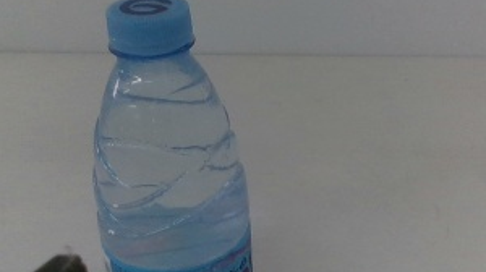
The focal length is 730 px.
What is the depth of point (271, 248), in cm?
40.8
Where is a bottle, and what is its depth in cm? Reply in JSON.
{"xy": [169, 169], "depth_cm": 28.3}
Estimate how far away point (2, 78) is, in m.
0.62
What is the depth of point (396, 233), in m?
0.42
